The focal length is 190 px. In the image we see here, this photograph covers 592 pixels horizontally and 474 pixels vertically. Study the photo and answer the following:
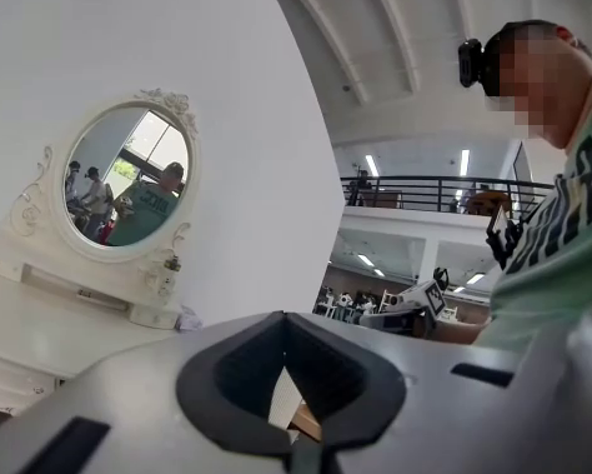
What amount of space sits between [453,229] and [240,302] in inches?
133.17

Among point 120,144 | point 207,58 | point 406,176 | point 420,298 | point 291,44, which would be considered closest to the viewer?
point 420,298

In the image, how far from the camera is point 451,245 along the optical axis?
2782 millimetres

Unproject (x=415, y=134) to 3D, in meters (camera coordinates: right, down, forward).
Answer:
(2.831, -2.323, 3.675)

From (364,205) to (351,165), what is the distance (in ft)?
7.579

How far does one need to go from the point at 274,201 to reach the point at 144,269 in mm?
766

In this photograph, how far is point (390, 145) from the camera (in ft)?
14.790

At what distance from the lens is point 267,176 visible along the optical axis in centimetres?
103.9

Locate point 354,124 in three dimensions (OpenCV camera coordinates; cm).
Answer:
(163.4, -303.5, 455.2)

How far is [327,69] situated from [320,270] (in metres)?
5.041

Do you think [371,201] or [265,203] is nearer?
[265,203]

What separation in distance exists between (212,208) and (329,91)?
17.702 ft

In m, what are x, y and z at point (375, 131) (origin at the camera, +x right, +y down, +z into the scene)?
(2.071, -2.639, 4.241)

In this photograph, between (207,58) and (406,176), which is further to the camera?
(406,176)

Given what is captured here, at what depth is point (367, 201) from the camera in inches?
151.89

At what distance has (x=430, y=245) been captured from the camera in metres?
2.809

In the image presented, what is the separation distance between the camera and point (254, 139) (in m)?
0.913

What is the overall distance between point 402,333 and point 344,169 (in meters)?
6.111

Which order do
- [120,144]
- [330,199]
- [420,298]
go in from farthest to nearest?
1. [330,199]
2. [120,144]
3. [420,298]

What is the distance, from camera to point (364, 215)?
365.6 centimetres

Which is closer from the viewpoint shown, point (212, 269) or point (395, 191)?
point (212, 269)

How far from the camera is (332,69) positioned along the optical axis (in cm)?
374.0

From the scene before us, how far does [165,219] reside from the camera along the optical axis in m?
0.660
